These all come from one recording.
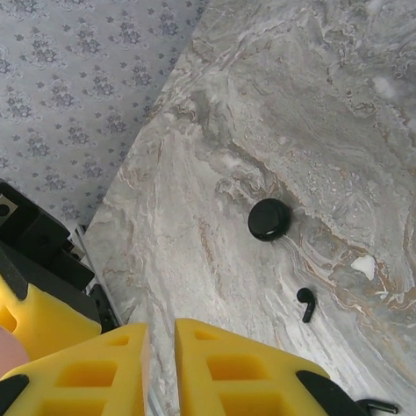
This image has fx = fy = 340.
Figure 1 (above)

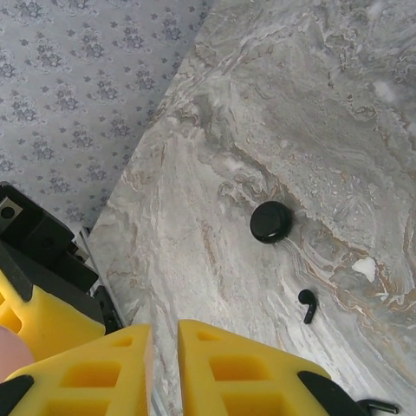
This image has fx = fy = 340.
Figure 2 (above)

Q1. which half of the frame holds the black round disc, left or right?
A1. right

